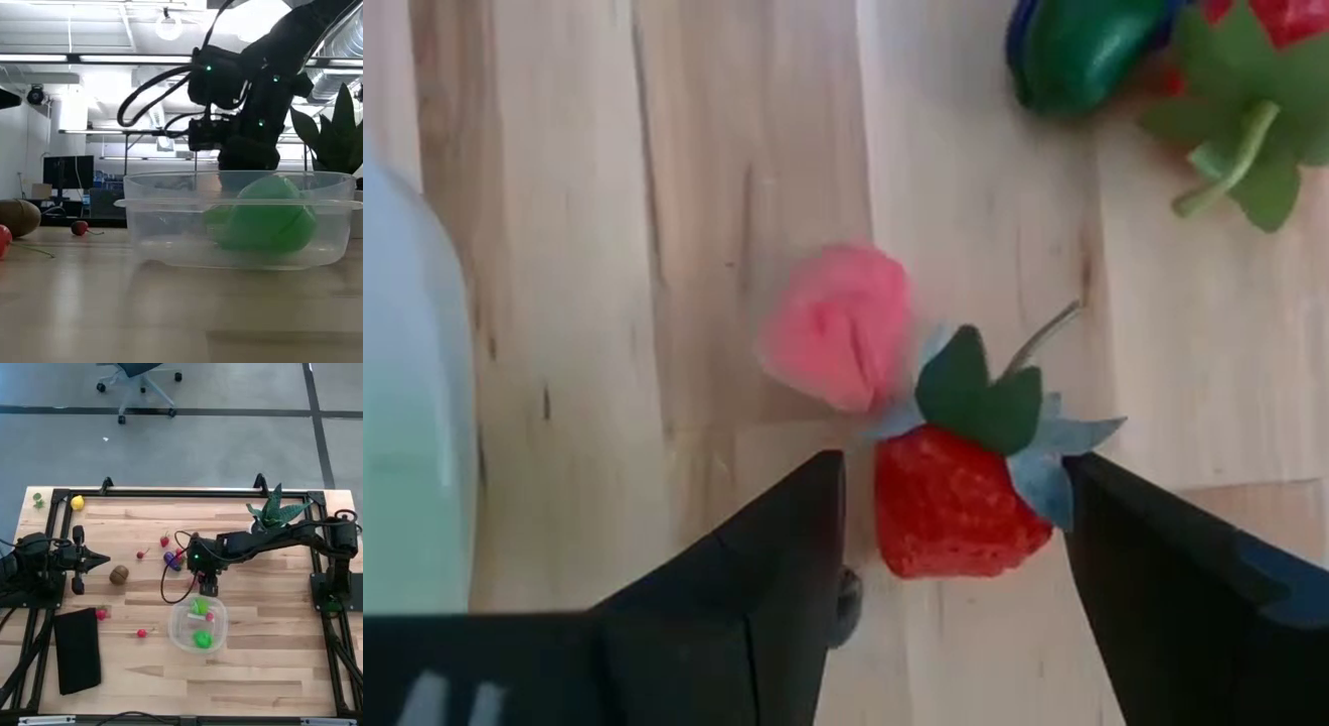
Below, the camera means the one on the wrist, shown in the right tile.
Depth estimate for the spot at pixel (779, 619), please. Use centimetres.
6.9 centimetres
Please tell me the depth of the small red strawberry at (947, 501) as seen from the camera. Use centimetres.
10.3 centimetres
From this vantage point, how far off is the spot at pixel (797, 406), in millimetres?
128 millimetres
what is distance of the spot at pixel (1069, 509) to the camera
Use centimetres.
9.8 centimetres
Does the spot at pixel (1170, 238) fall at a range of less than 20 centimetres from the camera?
Yes
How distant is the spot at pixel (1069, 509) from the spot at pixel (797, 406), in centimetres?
5.5 centimetres
